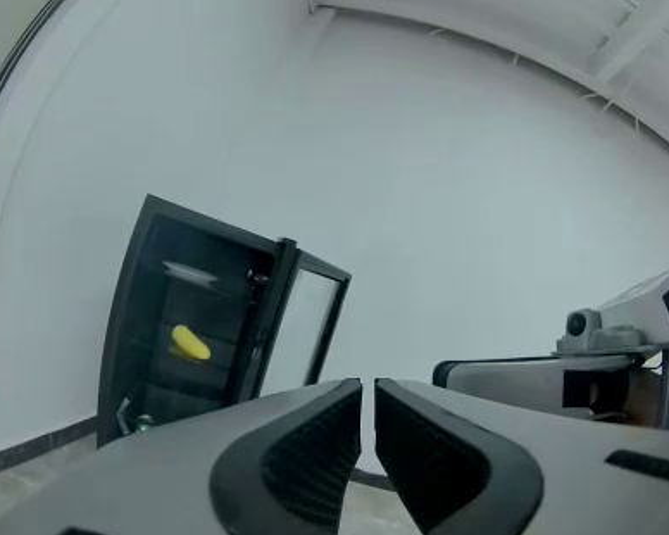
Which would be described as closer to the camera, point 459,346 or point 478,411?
point 478,411

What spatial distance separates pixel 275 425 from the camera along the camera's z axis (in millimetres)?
76

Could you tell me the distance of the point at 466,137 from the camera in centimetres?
119.0

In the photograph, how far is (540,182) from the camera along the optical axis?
1118 mm

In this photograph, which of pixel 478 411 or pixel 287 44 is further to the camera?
pixel 287 44

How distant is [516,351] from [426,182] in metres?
0.977

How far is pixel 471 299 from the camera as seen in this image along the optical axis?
114.4 cm

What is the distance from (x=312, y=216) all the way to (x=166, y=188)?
0.665m

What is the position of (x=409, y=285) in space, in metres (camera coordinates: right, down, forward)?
(0.351, 0.089, 1.192)

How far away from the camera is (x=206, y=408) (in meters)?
0.894

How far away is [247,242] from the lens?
630mm

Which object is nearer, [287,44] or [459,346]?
[459,346]

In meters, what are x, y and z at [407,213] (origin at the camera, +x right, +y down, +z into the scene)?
(0.354, -0.264, 1.210)

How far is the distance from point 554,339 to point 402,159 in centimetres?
124.5

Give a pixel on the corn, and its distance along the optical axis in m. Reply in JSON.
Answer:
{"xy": [188, 344], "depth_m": 0.713}

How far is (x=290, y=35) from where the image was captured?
129.7 cm

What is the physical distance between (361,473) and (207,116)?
6.368ft

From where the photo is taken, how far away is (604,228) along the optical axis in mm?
1041
